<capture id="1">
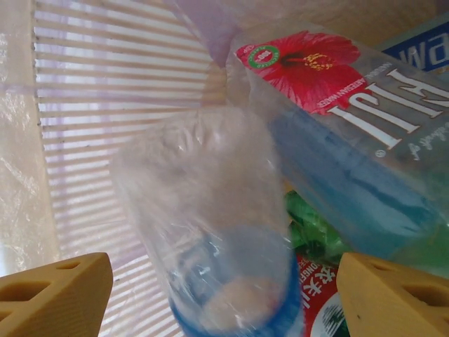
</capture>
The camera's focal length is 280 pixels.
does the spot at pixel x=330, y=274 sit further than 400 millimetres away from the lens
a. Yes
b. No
b

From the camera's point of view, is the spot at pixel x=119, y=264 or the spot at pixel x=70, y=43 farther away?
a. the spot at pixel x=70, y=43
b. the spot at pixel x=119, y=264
b

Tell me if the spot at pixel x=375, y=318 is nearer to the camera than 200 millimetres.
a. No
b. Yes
b

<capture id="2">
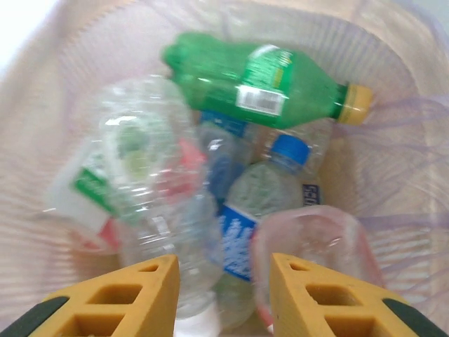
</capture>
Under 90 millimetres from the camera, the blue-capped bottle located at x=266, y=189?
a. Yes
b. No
b

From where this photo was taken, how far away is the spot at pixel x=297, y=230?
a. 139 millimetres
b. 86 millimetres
a

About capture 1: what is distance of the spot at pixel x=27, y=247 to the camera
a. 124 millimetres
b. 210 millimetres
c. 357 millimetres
a

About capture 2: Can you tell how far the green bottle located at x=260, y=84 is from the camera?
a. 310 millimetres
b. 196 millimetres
b

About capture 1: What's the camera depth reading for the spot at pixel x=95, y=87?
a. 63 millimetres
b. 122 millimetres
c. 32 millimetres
b

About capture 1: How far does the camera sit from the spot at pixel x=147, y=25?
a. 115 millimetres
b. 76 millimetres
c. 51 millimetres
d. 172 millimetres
a

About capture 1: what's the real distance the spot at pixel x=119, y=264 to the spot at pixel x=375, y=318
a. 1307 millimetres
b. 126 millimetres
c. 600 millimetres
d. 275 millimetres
b

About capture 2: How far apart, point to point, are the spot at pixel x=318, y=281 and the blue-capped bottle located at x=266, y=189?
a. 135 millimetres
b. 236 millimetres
a

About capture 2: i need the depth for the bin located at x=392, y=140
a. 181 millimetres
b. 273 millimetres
a

